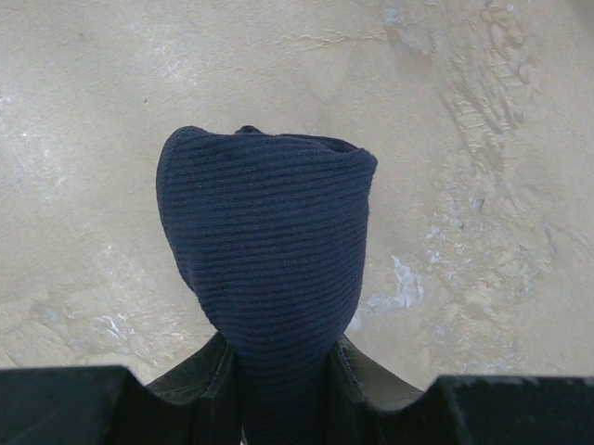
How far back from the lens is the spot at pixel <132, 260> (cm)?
22.1 cm

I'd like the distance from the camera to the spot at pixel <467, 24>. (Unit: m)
0.231 m

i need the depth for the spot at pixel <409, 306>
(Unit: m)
0.242 m

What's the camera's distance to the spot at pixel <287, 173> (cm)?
9.4 cm

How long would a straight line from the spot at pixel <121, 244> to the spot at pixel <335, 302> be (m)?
0.157 m

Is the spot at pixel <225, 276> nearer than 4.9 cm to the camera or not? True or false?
False

